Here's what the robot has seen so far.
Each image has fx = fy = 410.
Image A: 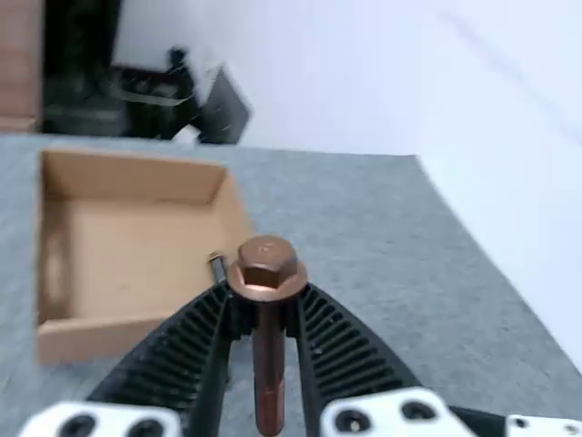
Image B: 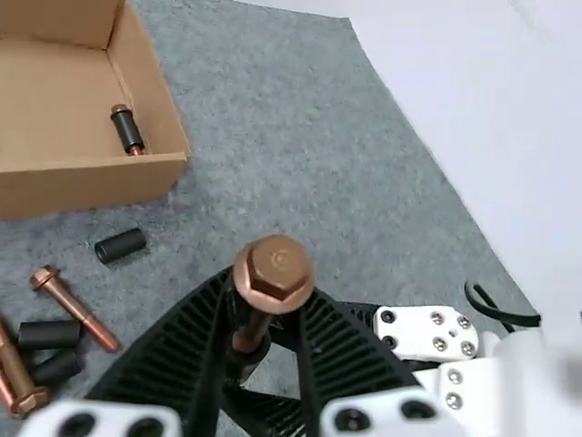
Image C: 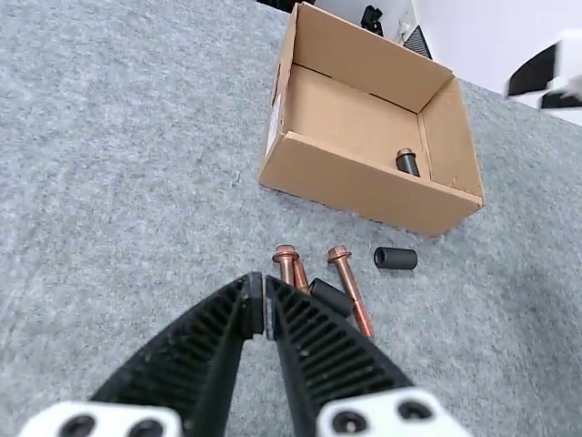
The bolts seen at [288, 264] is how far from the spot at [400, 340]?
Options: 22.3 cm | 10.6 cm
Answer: 10.6 cm
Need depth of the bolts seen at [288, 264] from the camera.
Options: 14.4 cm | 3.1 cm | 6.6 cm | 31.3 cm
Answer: 31.3 cm
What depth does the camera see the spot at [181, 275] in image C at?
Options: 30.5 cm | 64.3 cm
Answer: 30.5 cm
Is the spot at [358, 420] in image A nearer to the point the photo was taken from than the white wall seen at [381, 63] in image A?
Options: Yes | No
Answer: Yes
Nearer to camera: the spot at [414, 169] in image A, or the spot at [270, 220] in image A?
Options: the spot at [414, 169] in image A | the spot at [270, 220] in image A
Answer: the spot at [270, 220] in image A
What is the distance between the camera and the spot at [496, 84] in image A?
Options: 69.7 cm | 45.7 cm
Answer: 69.7 cm
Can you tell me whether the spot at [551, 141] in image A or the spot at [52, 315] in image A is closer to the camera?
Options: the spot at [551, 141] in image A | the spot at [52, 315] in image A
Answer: the spot at [52, 315] in image A
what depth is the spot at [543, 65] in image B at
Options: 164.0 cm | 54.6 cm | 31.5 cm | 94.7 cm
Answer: 54.6 cm
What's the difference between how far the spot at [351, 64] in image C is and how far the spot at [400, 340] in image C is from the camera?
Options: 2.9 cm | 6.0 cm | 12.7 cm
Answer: 12.7 cm
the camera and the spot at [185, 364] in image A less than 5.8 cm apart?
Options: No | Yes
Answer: No
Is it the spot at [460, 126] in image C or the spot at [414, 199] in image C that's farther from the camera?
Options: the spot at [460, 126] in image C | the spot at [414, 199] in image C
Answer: the spot at [460, 126] in image C
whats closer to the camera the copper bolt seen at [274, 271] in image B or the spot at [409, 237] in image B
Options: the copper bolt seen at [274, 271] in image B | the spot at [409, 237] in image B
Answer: the copper bolt seen at [274, 271] in image B
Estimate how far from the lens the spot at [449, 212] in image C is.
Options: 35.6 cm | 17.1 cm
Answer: 35.6 cm
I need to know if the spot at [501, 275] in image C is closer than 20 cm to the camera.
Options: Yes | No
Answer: No
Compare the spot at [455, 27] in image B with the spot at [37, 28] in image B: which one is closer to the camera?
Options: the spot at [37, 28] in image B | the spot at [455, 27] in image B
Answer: the spot at [37, 28] in image B
